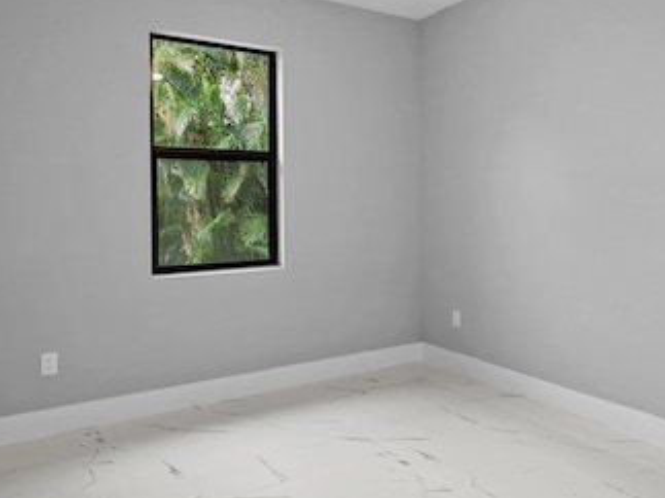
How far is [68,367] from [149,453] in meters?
0.69

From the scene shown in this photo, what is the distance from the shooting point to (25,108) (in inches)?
130

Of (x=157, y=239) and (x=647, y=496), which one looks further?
(x=157, y=239)

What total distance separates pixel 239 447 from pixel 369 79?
247cm

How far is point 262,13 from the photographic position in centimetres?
392

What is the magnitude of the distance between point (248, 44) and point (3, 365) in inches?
84.2

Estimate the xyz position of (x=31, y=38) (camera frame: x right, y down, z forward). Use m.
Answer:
(-1.45, -1.03, 3.29)

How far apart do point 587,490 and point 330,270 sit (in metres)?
2.16

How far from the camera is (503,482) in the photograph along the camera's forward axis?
269 centimetres

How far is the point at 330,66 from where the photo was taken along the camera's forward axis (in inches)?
165

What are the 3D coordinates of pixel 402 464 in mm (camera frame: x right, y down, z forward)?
(317, 940, 2919)

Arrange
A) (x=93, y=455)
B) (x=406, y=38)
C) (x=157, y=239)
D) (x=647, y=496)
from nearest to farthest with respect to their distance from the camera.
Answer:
(x=647, y=496) < (x=93, y=455) < (x=157, y=239) < (x=406, y=38)

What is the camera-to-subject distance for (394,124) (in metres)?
4.46

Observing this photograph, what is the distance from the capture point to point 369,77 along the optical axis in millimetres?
4341

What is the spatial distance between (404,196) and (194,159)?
1478 mm

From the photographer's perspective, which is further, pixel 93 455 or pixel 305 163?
pixel 305 163

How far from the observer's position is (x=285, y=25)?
13.2 ft

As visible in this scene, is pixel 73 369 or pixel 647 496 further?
pixel 73 369

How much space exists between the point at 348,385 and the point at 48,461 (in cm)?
170

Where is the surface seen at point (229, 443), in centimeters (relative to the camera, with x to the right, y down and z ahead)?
(-47, 92, 323)

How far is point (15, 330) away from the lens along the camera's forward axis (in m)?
3.35

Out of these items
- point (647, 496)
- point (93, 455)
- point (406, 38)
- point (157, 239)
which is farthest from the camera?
point (406, 38)

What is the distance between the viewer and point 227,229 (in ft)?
13.4
